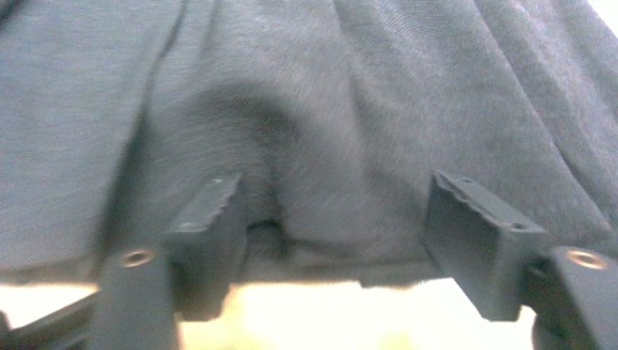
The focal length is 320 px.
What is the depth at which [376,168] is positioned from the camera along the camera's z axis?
0.372 feet

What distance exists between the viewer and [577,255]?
0.06m

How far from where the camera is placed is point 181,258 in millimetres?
65

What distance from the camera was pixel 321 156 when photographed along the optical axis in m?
0.10
